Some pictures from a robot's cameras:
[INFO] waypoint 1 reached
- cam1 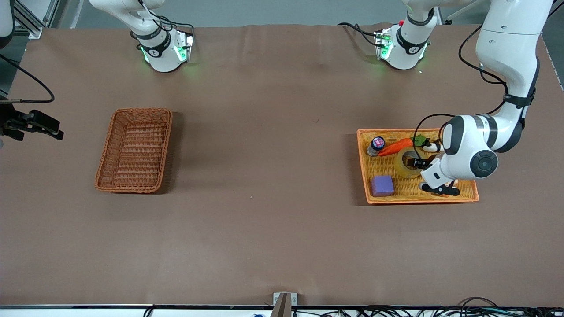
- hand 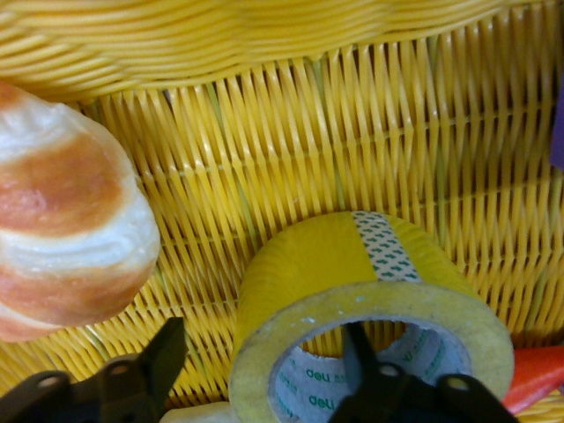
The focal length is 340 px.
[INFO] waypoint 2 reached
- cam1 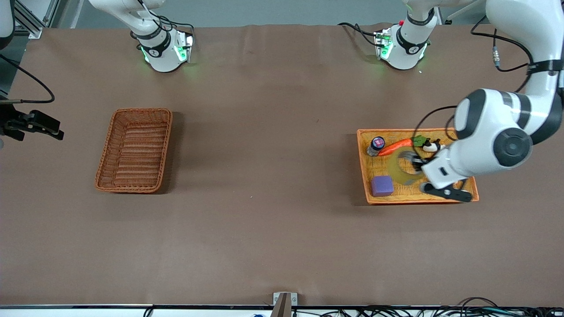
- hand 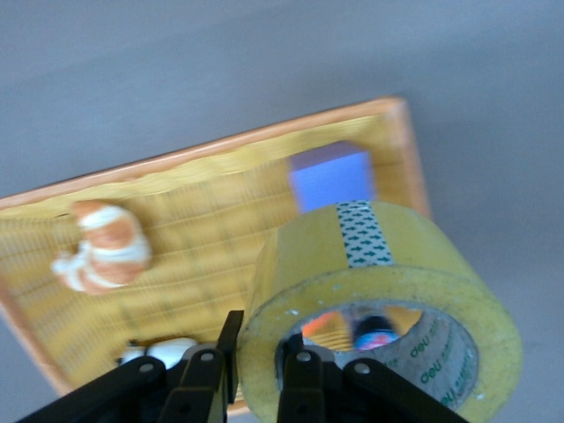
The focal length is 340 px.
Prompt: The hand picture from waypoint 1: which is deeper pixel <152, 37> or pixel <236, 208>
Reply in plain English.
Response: Comparing how far pixel <152, 37> and pixel <236, 208> are from the camera, the farther is pixel <236, 208>.

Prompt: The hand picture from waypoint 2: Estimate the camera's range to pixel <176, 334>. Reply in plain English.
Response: The distance between the lens and pixel <176, 334> is 15.8 inches.

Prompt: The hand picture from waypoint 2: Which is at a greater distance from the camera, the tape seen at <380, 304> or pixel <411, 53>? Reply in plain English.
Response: As for the tape seen at <380, 304> and pixel <411, 53>, the farther away is pixel <411, 53>.

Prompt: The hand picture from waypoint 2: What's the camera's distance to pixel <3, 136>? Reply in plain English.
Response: Measured from the camera, pixel <3, 136> is 12.9 inches away.

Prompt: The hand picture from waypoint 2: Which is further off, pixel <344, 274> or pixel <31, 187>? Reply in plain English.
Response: When pixel <344, 274> and pixel <31, 187> are compared by camera distance, the farther is pixel <31, 187>.

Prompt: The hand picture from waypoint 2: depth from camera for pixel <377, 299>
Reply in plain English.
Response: Measured from the camera, pixel <377, 299> is 4.5 inches away.

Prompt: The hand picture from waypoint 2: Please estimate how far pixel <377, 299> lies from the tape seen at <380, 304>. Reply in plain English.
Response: The 3D distance between pixel <377, 299> and the tape seen at <380, 304> comes to 0.1 inches.

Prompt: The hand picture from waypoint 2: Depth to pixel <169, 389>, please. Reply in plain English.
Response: The z-distance from the camera to pixel <169, 389> is 4.3 inches.

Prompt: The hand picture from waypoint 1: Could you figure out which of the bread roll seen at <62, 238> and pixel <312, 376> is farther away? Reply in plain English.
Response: Checking the bread roll seen at <62, 238> against pixel <312, 376>, the farther from the camera turns out to be pixel <312, 376>.

